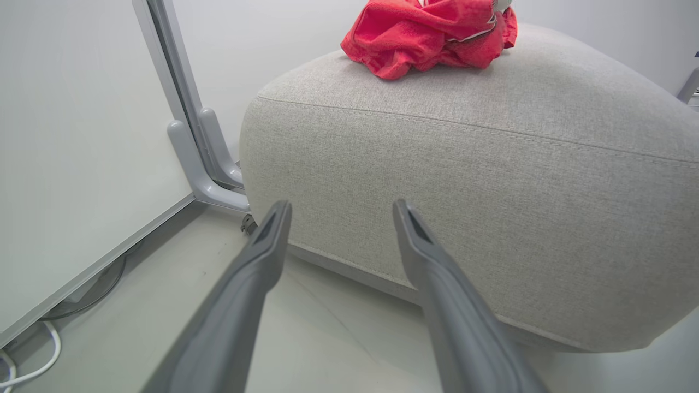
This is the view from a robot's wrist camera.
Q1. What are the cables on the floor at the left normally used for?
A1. They are normally used to carry power or data to devices.

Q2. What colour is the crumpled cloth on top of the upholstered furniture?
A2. Red

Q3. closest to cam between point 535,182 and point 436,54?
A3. point 535,182

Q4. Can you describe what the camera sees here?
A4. Two grey gripper fingers point towards a large, rounded piece of upholstered furniture standing on a pale floor. A crumpled piece of fabric lies on top of it. On the left is a white panel beside a metal frame, with some cables on the floor.

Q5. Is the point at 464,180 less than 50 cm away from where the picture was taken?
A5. yes

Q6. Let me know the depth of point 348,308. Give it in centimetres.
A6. 45.8

